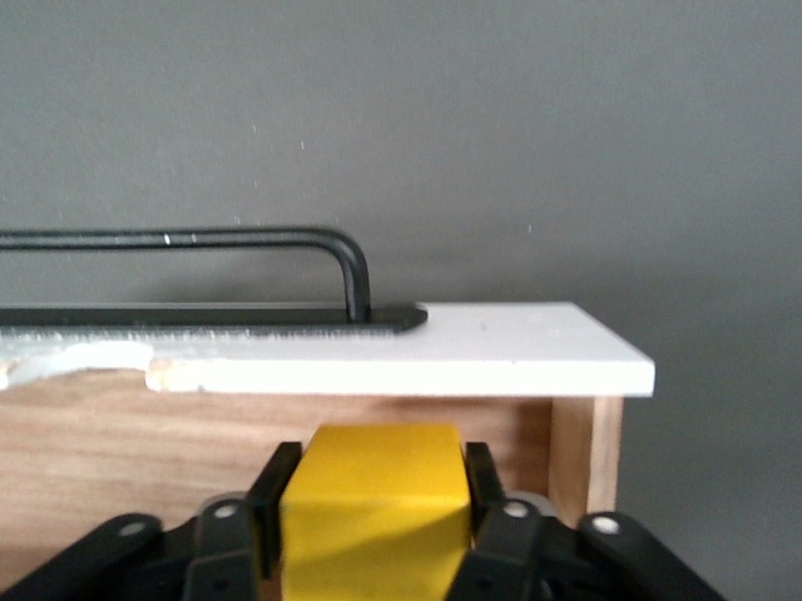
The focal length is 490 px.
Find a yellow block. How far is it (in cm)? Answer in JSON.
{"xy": [377, 497], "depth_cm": 11.4}
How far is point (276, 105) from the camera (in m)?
0.30
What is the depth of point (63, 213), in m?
0.31
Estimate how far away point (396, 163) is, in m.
0.30
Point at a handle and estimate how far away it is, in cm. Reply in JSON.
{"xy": [323, 238], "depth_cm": 18.3}
